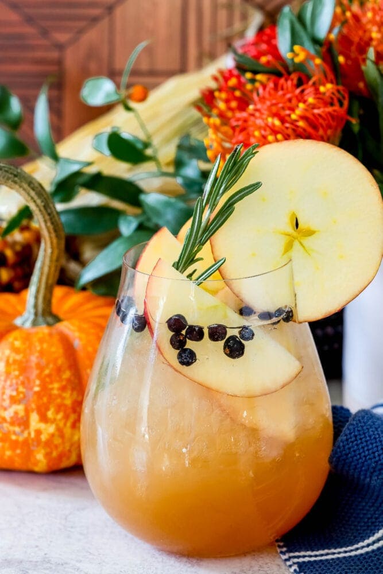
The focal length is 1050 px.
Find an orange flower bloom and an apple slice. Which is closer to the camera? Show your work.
Orange flower bloom: pixel (274, 107), depth: about 48.1 cm
Apple slice: pixel (210, 353), depth: about 40.5 cm
Compare the depths: 40.5 < 48.1
Answer: apple slice
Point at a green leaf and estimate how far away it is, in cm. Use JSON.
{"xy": [44, 124], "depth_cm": 62.8}
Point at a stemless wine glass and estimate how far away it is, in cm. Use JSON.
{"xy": [196, 426], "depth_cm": 40.9}
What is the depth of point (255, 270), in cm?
42.2
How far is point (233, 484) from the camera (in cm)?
41.3
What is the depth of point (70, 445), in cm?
51.2
